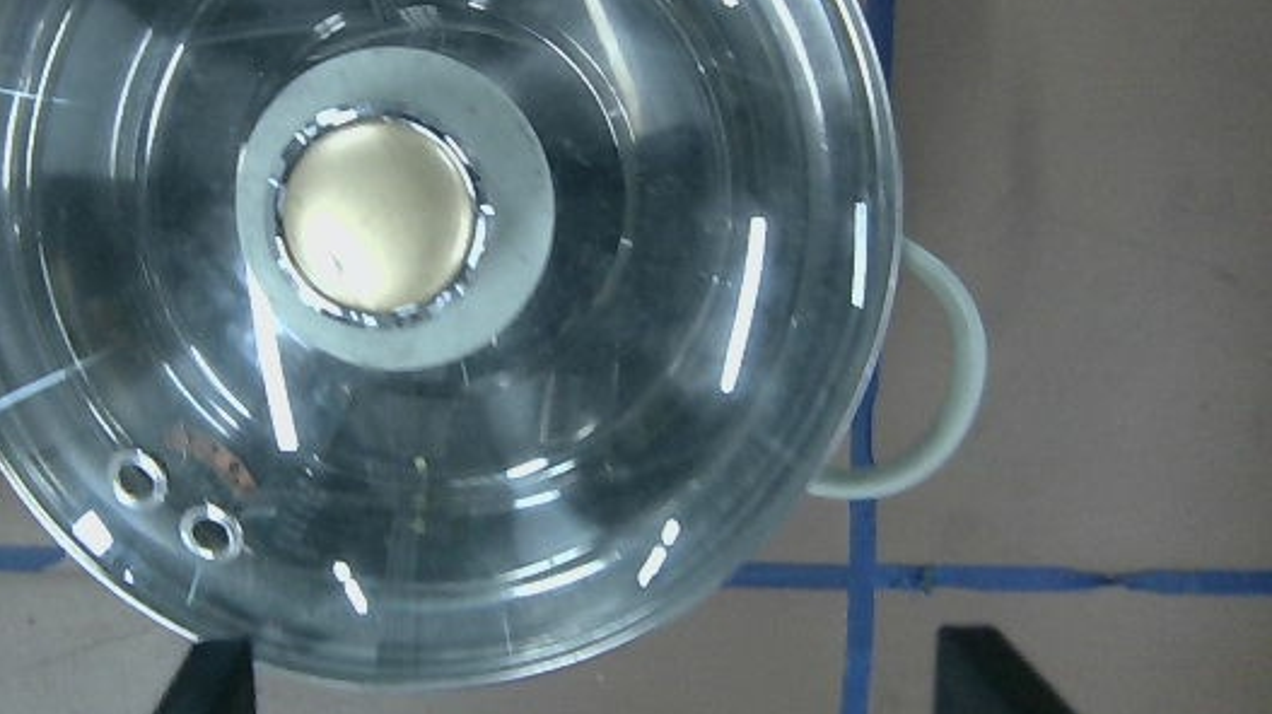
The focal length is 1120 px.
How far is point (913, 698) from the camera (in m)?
0.423
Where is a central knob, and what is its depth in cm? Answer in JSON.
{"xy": [380, 208], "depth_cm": 21.8}
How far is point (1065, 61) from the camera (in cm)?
40.4
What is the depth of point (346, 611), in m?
0.291
